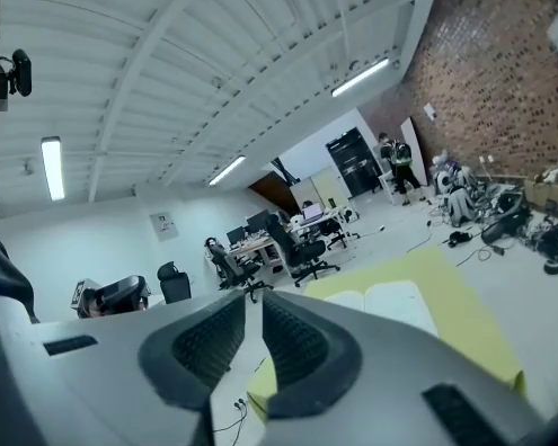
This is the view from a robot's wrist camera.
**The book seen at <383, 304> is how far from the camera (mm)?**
427 mm

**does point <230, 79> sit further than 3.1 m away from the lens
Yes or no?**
No

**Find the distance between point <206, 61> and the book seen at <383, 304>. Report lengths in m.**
2.34 m

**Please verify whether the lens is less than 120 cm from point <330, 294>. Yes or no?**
Yes

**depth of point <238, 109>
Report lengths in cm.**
210 cm

